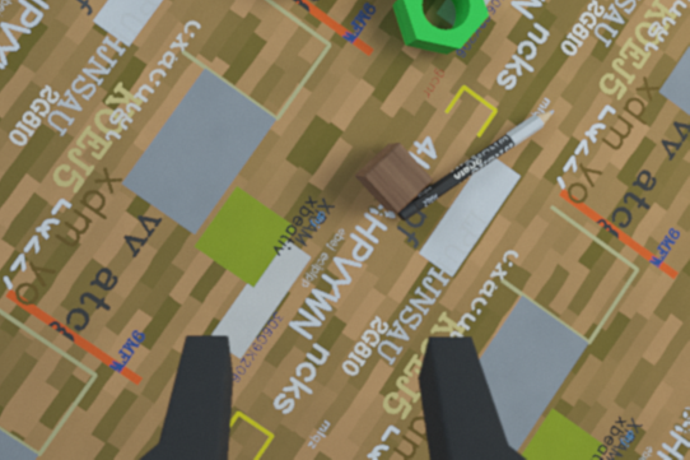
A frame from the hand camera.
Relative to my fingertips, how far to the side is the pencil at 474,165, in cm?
right by 8.9 centimeters
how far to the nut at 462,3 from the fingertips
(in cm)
roughly 26.3 centimeters
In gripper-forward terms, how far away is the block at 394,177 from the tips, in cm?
roughly 16.6 centimeters
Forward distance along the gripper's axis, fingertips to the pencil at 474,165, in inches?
roughly 7.3 inches
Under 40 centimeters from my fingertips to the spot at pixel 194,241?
yes
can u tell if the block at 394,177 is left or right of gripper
right
